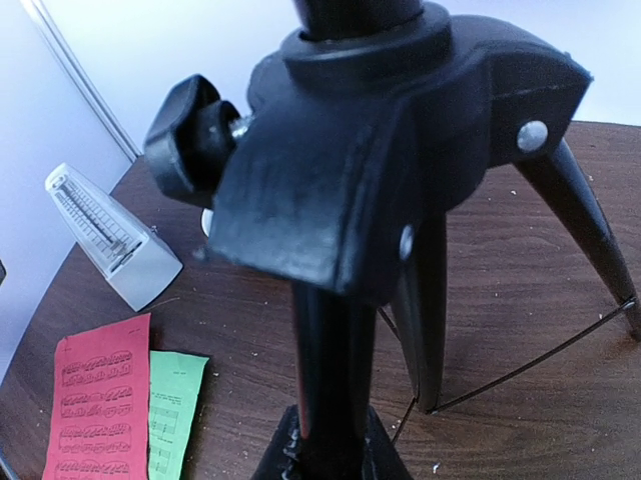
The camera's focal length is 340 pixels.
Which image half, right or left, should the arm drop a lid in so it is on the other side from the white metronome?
Right.
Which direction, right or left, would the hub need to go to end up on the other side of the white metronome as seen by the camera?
Left.
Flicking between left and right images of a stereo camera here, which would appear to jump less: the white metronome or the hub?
The white metronome.
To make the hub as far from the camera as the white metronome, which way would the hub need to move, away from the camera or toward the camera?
Away from the camera.
